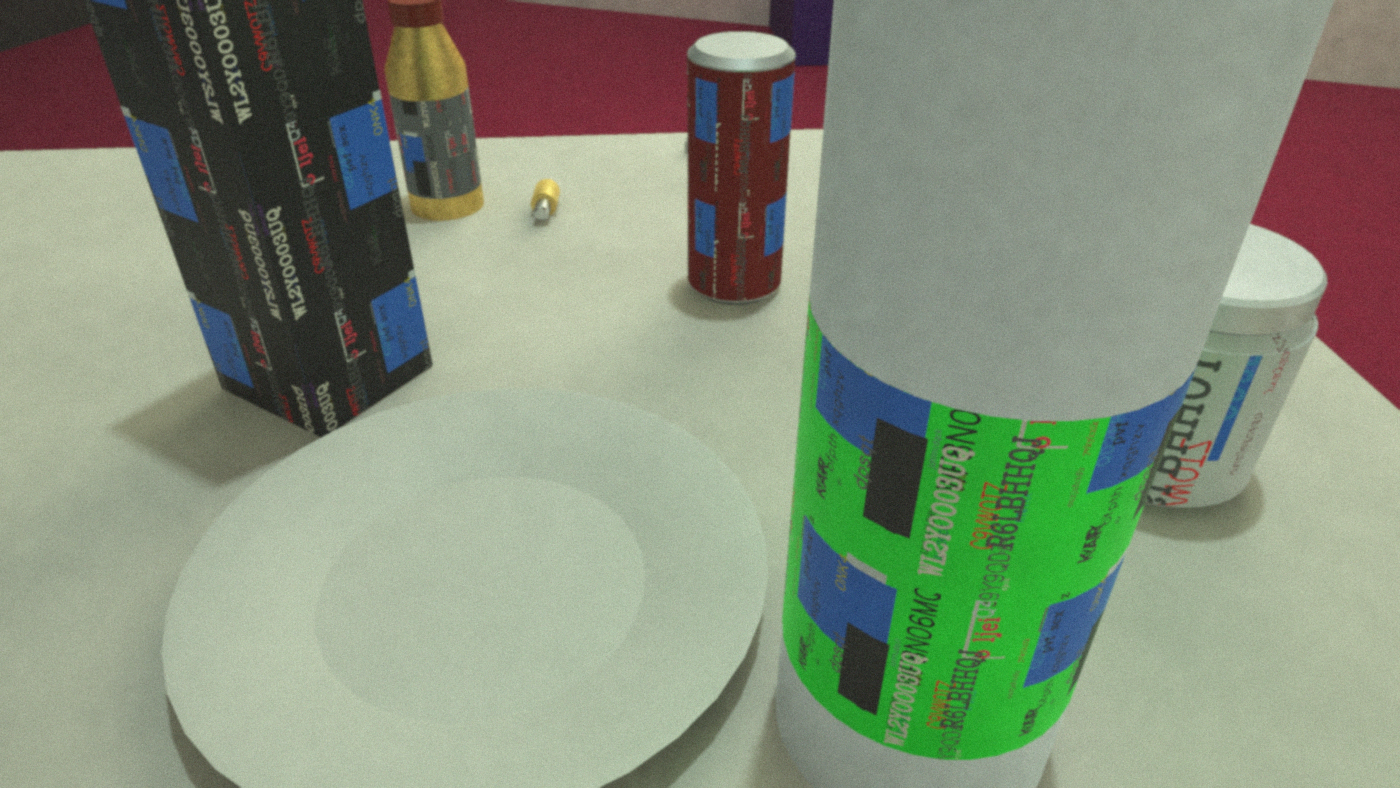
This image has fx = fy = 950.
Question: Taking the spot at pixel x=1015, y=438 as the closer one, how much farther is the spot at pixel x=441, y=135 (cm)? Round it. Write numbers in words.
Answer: thirty-nine centimetres

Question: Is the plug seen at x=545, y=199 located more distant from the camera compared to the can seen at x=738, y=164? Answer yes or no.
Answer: yes

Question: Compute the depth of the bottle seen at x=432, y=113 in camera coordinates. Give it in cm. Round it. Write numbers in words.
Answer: fifty-seven centimetres

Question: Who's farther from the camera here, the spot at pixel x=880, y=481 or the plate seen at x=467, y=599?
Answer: the plate seen at x=467, y=599

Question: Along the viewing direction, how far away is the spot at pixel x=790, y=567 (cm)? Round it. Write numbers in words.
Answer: twenty-seven centimetres

